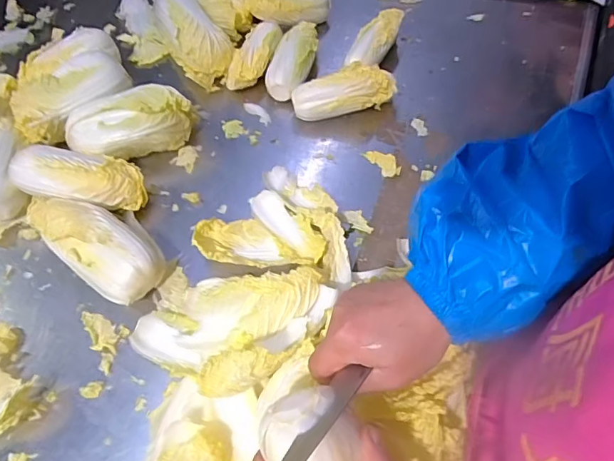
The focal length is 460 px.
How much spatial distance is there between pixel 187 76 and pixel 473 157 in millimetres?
446

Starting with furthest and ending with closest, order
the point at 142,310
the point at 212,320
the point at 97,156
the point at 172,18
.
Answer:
the point at 172,18 > the point at 97,156 > the point at 142,310 > the point at 212,320

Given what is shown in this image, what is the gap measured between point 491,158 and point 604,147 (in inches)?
2.99

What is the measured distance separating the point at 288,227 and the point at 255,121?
6.83 inches

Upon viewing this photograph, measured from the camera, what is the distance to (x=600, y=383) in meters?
0.18

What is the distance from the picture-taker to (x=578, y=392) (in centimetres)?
19.3

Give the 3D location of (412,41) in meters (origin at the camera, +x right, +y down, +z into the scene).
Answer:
(0.155, -0.277, 0.680)

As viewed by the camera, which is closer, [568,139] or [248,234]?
[568,139]

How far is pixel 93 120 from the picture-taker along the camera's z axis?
0.56 m

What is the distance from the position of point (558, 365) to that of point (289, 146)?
0.45 meters

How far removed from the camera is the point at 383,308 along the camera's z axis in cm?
32.3

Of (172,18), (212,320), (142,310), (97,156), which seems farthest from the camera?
(172,18)

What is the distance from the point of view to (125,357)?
1.612ft

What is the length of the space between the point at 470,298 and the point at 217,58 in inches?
19.01

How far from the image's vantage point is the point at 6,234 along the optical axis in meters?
0.56

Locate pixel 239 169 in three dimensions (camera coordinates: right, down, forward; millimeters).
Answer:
(-87, -78, 594)

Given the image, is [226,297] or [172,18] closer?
[226,297]

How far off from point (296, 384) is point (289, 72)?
16.55 inches

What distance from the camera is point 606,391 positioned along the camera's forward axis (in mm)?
179

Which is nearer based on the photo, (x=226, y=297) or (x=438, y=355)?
(x=438, y=355)

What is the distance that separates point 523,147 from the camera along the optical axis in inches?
14.32

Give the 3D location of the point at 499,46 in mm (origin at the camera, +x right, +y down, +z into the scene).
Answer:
(277, -266, 669)

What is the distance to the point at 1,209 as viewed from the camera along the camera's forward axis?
21.31 inches
